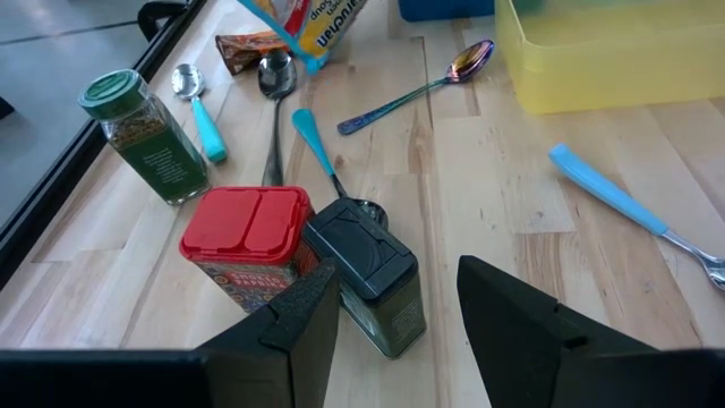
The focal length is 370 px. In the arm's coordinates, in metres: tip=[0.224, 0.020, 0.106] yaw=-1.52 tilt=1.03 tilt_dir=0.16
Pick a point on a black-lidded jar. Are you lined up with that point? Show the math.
Black-lidded jar: at (368, 278)
Where the gripper would land if it went straight down: (423, 377)
Offset right in the image: about -0.017 m
Offset up in the image: about 0.022 m
Image right, in the arm's axes = (cos(yaw), sin(yaw)) = (cos(-1.52), sin(-1.52)) = (0.051, -0.999)
Image up, in the arm's axes = (-sin(yaw), cos(yaw)) = (0.999, 0.051)
Move = offset right * image right + offset up * image up = -0.017 * (0.051, -0.999) + 0.022 * (0.999, 0.051) = (0.021, 0.018) m
Goal = tip + move = (0.224, 0.020) + (0.021, 0.018) = (0.245, 0.038) m
Distance to move = sqrt(0.021^2 + 0.018^2) = 0.028 m
Lined up (within 0.02 m)? 0.028 >= 0.02, so no
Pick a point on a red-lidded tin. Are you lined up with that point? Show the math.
Red-lidded tin: at (246, 245)
Where the gripper would land if it went straight down: (423, 377)
Offset right in the image: about -0.078 m
Offset up in the image: about 0.045 m
Image right, in the arm's axes = (cos(yaw), sin(yaw)) = (cos(-1.52), sin(-1.52)) = (0.051, -0.999)
Image up, in the arm's axes = (-sin(yaw), cos(yaw)) = (0.999, 0.051)
Move = offset right * image right + offset up * image up = -0.078 * (0.051, -0.999) + 0.045 * (0.999, 0.051) = (0.041, 0.080) m
Goal = tip + move = (0.224, 0.020) + (0.041, 0.080) = (0.265, 0.100) m
Distance to move = sqrt(0.041^2 + 0.080^2) = 0.090 m
Lined up (within 0.02 m)? 0.090 >= 0.02, so no
